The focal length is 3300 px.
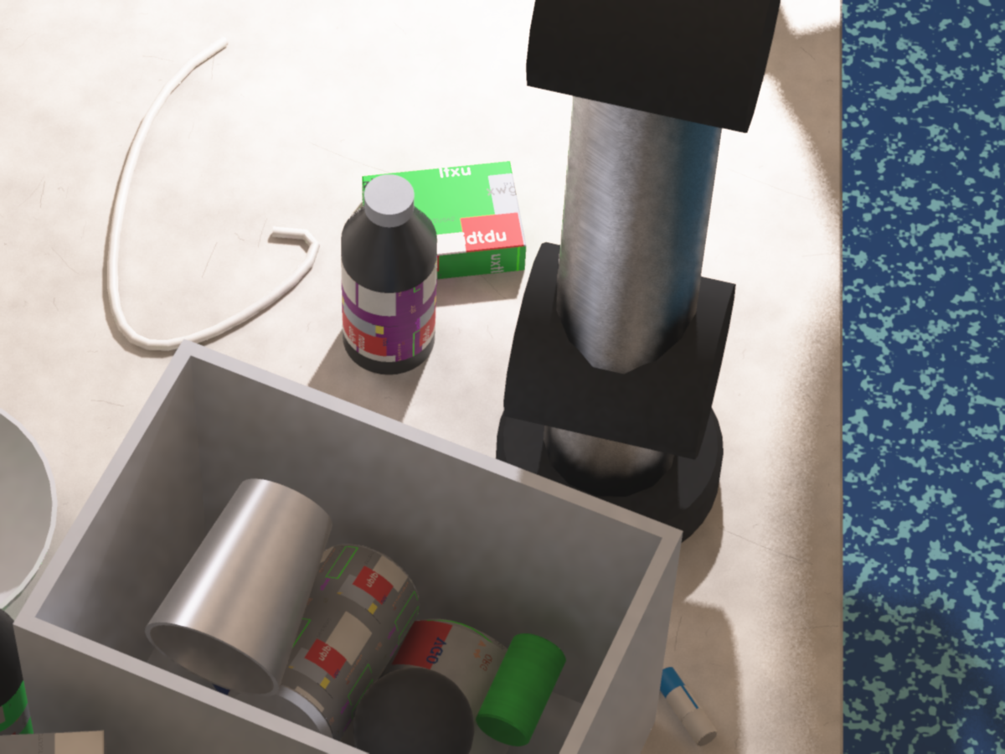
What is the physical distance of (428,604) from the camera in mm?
1947

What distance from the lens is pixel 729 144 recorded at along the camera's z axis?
2.205 metres

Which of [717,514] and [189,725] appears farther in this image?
[717,514]

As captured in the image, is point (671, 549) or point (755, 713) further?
point (755, 713)

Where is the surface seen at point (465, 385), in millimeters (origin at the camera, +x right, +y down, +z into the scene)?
(-24, 6, 2091)

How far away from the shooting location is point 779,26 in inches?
89.08

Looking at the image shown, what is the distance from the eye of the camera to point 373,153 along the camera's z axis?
219.1 cm

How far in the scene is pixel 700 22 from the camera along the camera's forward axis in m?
1.648

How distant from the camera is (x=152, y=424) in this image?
1813 mm

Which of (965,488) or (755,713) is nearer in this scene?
(755,713)

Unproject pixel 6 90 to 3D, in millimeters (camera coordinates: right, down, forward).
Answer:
(-332, -192, 2211)

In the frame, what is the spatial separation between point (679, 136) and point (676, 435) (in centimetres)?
24.3

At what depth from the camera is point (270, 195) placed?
2.170 m

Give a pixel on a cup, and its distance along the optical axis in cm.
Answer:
[244, 590], 175.8 cm

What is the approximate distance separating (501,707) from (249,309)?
38.4cm

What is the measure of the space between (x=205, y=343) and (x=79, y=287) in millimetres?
92

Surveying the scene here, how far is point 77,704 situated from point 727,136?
0.663 meters

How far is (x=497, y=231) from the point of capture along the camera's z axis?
6.969 ft
